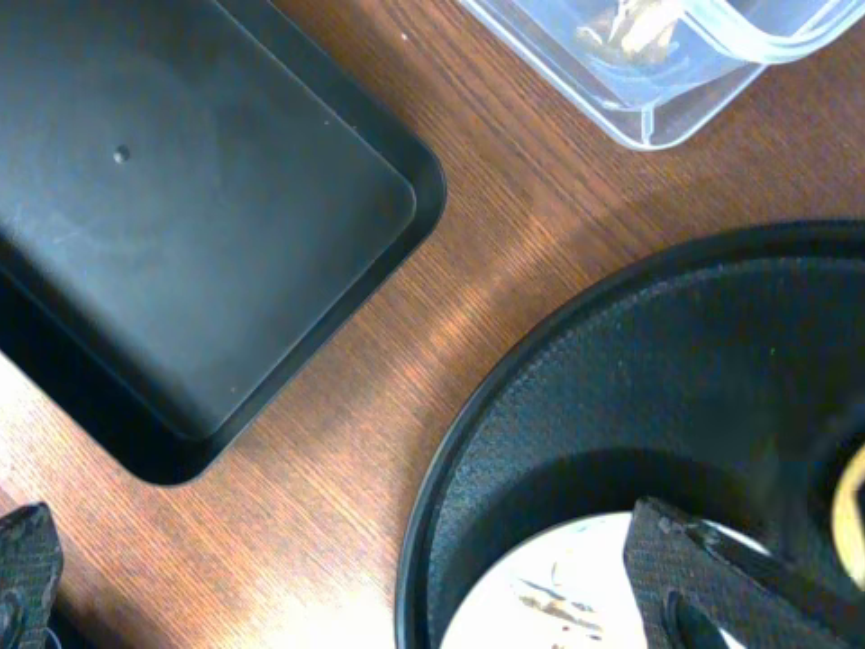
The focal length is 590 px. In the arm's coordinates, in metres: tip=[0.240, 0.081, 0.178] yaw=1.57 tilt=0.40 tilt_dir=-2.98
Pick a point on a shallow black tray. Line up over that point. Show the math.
Shallow black tray: pixel (132, 201)
Where the gripper would land: (370, 369)
Error right in the image: about -0.116 m
Error up in the image: about 0.081 m
Image right, in the arm's axes = (cos(yaw), sin(yaw)) = (cos(1.57), sin(1.57)) = (0.001, 1.000)
Image up, in the arm's axes = (-sin(yaw), cos(yaw)) = (-1.000, 0.001)
Move = error right * image right + error up * image up = -0.116 * (0.001, 1.000) + 0.081 * (-1.000, 0.001) = (-0.081, -0.116) m
Goal = tip + move = (0.240, 0.081) + (-0.081, -0.116) = (0.159, -0.035) m
Length of the move = sqrt((-0.081)^2 + (-0.116)^2) = 0.141 m
Already lined up (within 0.02 m)? 0.141 >= 0.02, so no
